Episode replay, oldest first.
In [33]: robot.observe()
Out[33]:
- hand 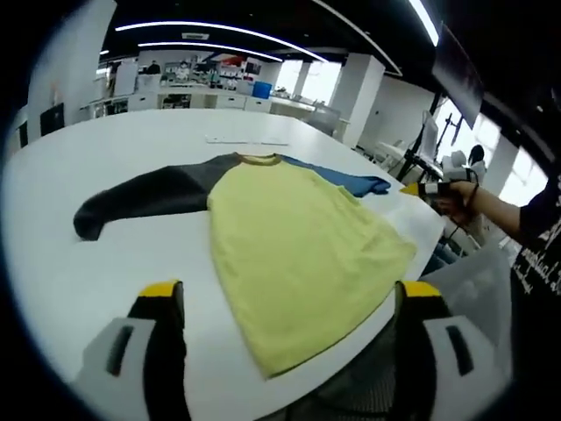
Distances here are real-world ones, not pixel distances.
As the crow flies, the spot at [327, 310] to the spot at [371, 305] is 69 mm.
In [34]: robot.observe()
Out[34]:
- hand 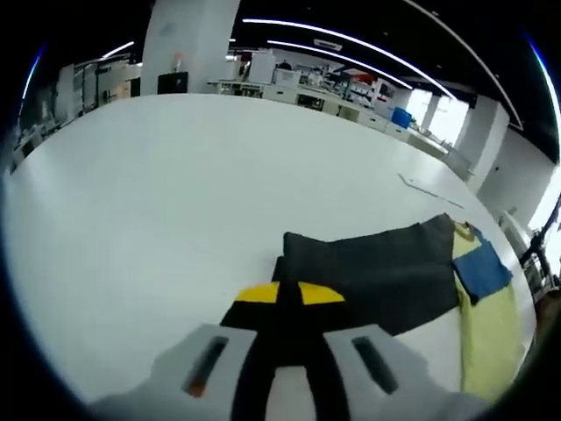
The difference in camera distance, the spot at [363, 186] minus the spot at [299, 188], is 47 mm.
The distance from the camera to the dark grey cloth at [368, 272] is 157 mm.
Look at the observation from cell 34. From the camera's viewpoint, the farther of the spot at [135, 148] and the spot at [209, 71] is the spot at [209, 71].
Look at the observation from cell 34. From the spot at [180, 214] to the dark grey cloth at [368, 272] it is 198 mm.
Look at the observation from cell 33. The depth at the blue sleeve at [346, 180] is 518 mm.
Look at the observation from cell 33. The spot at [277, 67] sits 5793 mm from the camera.
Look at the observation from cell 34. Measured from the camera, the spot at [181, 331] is 89 mm away.
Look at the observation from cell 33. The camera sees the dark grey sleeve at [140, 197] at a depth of 214 mm.
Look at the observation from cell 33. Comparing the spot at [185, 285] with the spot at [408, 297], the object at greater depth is the spot at [185, 285].
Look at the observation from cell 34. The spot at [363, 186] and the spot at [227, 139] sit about 284 mm from each other.
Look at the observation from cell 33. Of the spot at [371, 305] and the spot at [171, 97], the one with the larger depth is the spot at [171, 97].
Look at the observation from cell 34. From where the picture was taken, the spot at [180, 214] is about 172 mm away.
